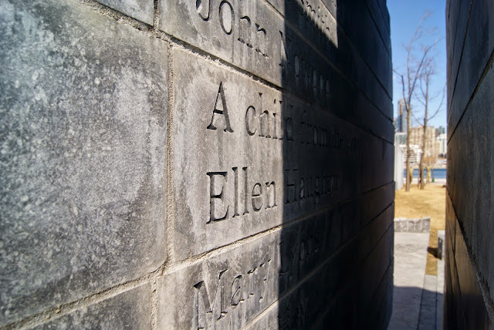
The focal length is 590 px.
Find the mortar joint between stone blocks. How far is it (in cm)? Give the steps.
Pixel: (170, 160)
Edges: (161, 271), (170, 43)
Size in the image = sqrt((170 - 161)**2 + (271 - 43)**2) = 228 px
Actual size ~ 23.7 cm
Distance = focal length * actual size / size in the image = 590 * 23.7 / 228 = 61.3 cm
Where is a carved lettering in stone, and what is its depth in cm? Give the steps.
Pixel: (248, 193)
Edges: (209, 196), (275, 193)
Size in the image = sqrt((275 - 209)**2 + (196 - 193)**2) = 66 px
Actual size ~ 7.8 cm
Distance = focal length * actual size / size in the image = 590 * 7.8 / 66 = 69.7 cm
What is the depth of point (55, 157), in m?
0.507
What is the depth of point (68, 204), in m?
0.515
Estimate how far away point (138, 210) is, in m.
0.576
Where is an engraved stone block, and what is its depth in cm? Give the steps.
Pixel: (258, 156)
Edges: (174, 149), (390, 169)
Size in the image = sqrt((390 - 174)**2 + (169 - 149)**2) = 217 px
Actual size ~ 27.3 cm
Distance = focal length * actual size / size in the image = 590 * 27.3 / 217 = 74.2 cm
